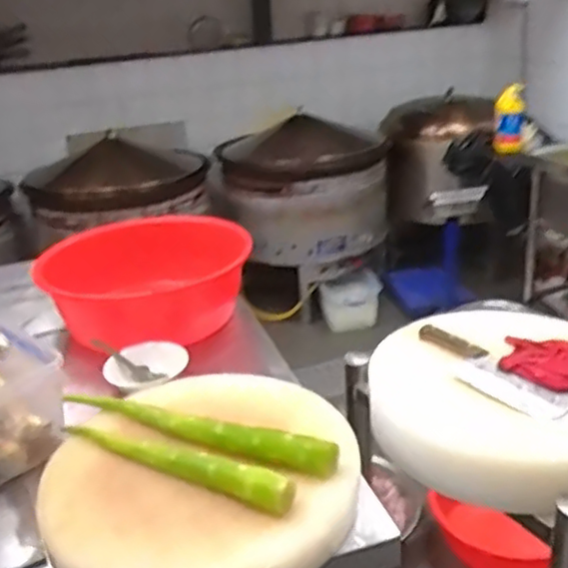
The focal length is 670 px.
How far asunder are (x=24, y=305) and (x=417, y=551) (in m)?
1.223

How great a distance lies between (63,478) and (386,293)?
7.028ft

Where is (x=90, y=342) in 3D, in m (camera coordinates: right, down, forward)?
(-0.388, 0.118, 1.331)

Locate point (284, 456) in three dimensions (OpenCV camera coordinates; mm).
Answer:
(1, 233, 911)

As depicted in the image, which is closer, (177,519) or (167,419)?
(177,519)

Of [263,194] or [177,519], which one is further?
[263,194]

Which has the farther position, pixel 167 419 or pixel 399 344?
pixel 399 344

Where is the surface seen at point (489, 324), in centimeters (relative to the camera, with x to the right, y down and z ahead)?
(37.9, 7.5, 124.4)

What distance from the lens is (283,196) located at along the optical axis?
295.5 centimetres

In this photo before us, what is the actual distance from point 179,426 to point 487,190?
6.860ft

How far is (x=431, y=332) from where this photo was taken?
3.951 ft

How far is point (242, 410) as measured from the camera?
108.7 cm

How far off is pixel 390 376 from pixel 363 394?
0.109 metres

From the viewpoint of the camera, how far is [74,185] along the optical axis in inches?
108.88

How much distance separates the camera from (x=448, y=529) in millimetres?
1836

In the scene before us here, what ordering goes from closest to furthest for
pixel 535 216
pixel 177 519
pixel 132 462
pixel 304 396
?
1. pixel 177 519
2. pixel 132 462
3. pixel 304 396
4. pixel 535 216

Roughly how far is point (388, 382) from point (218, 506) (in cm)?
40.4

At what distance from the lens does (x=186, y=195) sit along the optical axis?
9.542ft

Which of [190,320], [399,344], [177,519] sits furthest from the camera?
[190,320]

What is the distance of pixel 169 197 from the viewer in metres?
2.857

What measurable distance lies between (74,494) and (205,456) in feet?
0.607

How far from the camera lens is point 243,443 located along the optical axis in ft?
3.072

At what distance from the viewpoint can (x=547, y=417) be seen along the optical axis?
998 mm
